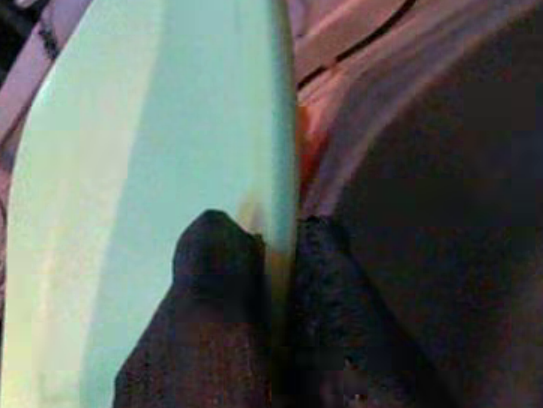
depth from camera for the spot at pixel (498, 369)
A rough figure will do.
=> 38 cm
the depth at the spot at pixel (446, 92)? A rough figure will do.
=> 37 cm
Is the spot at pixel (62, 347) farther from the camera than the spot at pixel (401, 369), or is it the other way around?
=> the spot at pixel (62, 347)
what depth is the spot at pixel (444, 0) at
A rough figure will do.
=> 42 cm
